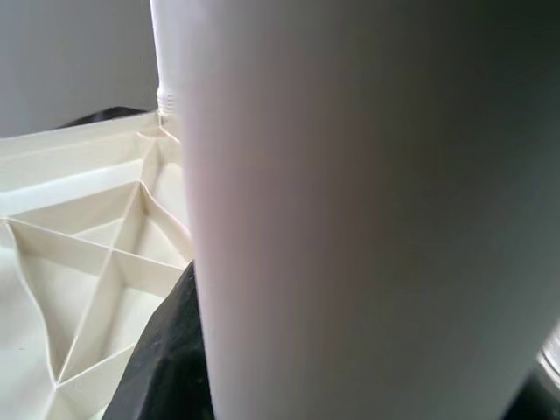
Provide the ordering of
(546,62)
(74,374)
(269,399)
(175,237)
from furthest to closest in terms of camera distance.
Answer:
(175,237)
(74,374)
(269,399)
(546,62)

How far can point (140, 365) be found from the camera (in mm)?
63

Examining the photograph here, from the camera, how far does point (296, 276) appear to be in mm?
50

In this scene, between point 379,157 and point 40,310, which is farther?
point 40,310

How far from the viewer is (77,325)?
0.642ft

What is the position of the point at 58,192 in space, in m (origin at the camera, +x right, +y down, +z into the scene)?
(-0.190, -0.009, 0.299)

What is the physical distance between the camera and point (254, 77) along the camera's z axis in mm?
64

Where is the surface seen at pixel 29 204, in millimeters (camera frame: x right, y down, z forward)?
(-202, 1, 282)

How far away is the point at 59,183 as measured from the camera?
311 mm

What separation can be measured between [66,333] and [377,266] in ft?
0.673

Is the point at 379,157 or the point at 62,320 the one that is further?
the point at 62,320

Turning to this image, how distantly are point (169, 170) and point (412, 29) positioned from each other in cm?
32.4

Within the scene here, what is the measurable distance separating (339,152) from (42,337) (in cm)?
21.7

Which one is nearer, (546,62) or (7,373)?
(546,62)

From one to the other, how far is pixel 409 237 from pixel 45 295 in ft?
0.767

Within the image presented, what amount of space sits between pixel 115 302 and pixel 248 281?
191 millimetres

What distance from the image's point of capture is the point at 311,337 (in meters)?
0.055

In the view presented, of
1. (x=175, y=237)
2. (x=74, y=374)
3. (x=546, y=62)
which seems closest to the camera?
(x=546, y=62)

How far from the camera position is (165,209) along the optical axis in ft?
0.938

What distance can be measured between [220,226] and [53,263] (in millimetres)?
217

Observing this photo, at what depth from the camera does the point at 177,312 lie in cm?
6.9

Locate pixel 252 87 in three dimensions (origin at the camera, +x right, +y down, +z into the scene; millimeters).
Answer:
(-5, -21, 63)

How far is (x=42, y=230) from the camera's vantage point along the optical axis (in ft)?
0.832
